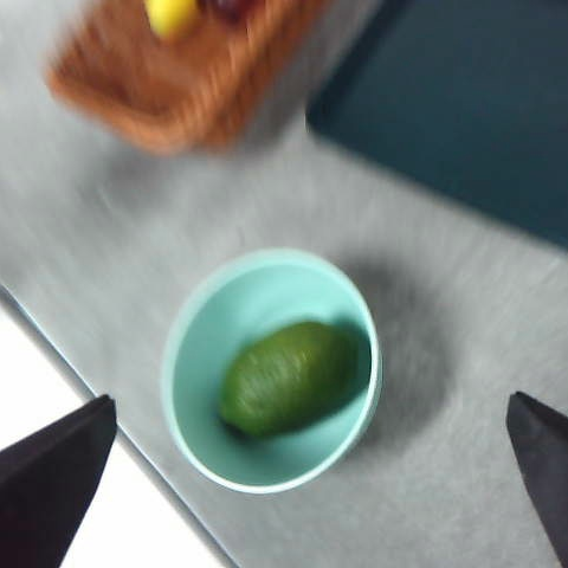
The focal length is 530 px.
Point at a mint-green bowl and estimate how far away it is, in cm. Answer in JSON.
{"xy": [266, 290], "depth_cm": 30.9}
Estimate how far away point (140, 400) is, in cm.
36.0
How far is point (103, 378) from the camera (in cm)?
37.9
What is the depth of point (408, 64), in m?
0.358
